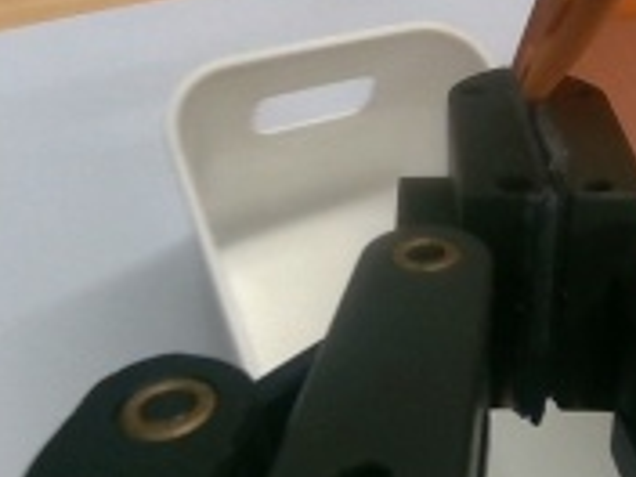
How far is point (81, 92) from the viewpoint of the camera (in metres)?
0.32

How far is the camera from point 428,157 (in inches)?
11.85

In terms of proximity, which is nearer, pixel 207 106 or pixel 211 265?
pixel 211 265

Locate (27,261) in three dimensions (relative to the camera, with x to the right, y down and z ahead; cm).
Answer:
(-9.8, 0.8, 29.3)

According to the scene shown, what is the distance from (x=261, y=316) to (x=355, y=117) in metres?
0.08

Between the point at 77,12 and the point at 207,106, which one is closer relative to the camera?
the point at 207,106

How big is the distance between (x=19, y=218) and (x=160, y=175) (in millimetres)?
49

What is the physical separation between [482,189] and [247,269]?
213mm

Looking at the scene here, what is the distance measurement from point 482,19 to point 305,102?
0.10 m

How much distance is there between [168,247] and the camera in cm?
30.0

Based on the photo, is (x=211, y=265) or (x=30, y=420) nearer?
(x=211, y=265)

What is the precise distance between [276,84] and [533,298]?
6.31 inches

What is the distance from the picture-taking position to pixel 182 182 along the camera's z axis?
209 millimetres

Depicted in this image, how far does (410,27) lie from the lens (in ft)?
0.76

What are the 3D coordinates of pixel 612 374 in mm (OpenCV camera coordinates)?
(34, 16, 86)

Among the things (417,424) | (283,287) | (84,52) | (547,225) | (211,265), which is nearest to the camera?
(417,424)

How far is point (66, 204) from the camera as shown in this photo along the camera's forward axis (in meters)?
0.30

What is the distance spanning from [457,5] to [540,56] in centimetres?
26.3

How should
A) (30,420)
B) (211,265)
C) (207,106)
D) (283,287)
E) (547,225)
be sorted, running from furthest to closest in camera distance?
(283,287)
(30,420)
(207,106)
(211,265)
(547,225)

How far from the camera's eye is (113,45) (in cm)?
32.7

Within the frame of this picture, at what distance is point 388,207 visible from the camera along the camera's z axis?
30.9 centimetres

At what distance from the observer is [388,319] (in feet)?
0.23

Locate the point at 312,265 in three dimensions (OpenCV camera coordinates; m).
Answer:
(-0.001, 0.010, 0.298)
